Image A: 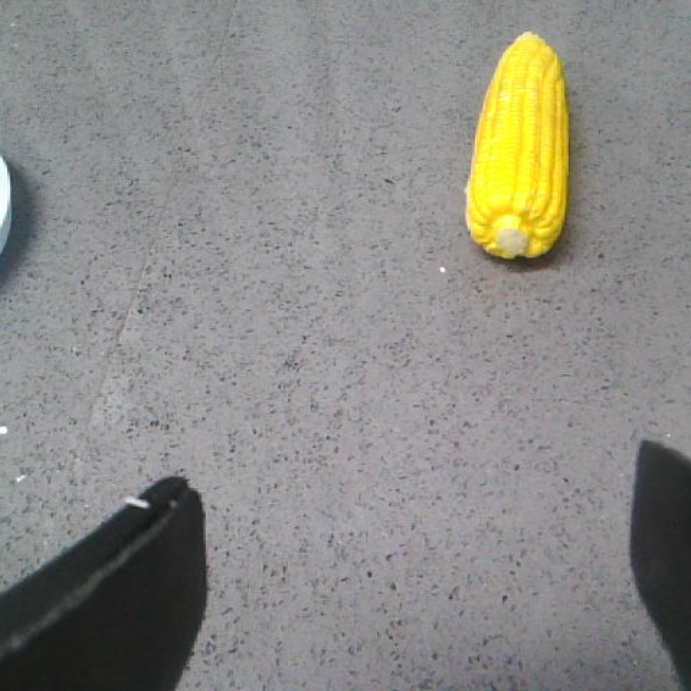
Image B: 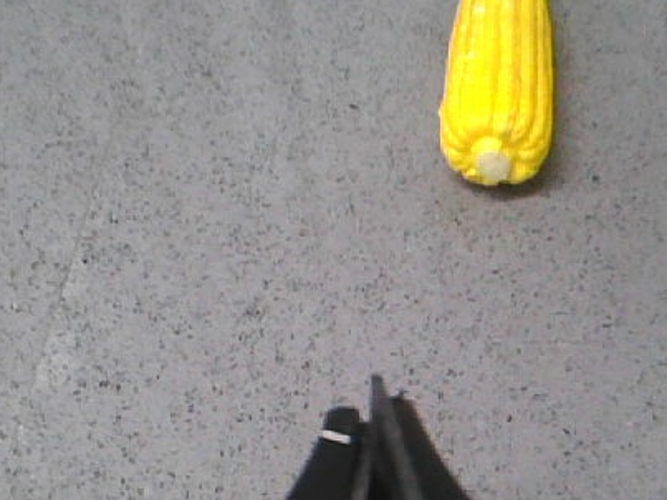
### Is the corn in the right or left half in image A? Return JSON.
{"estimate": "right"}

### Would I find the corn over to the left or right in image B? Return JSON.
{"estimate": "right"}

